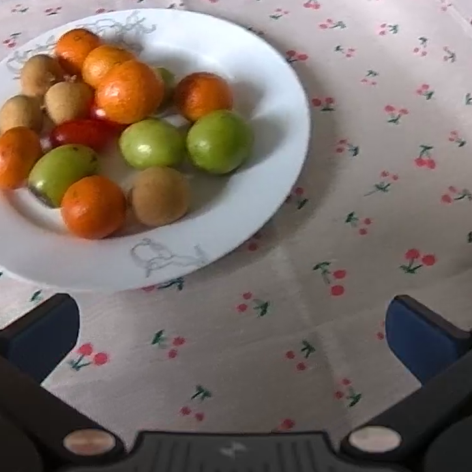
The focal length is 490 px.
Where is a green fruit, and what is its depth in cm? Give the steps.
Position in the image: (221, 137)
Edge pixels: (193, 164), (244, 121)
Span in the image = √((244 − 193)² + (164 − 121)²) = 67 px
Actual span ≈ 3.1 cm
Distance = focal length × actual span / span in the image = 490 × 3.1 / 67 = 22.7 cm
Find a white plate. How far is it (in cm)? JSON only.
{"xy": [11, 231], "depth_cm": 21.5}
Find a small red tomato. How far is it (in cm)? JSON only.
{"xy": [94, 133], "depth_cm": 24.2}
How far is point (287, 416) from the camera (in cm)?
17.3
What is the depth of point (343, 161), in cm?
25.2
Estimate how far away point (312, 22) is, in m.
0.327
